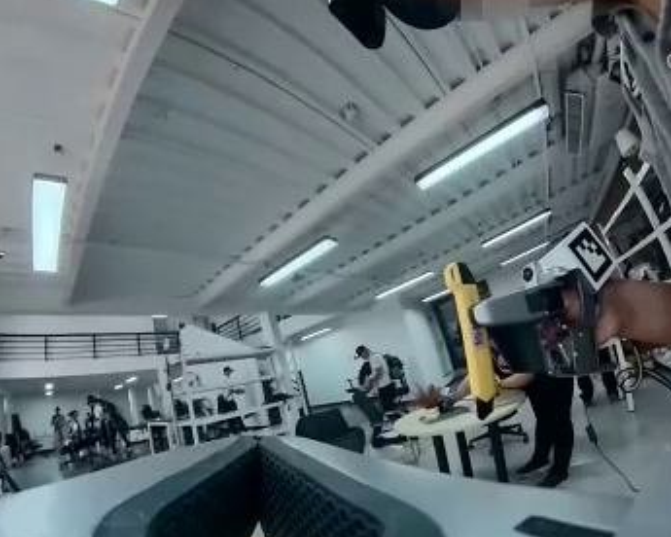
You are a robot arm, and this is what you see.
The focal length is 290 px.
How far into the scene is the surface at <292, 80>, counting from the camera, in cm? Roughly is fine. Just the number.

169

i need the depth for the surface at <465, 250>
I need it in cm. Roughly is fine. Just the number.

581

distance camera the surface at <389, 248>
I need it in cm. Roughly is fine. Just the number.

467

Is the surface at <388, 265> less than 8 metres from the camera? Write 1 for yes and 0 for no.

1

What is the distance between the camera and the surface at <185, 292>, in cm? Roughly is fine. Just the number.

398

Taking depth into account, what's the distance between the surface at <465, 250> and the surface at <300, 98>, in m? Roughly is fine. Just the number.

4.87

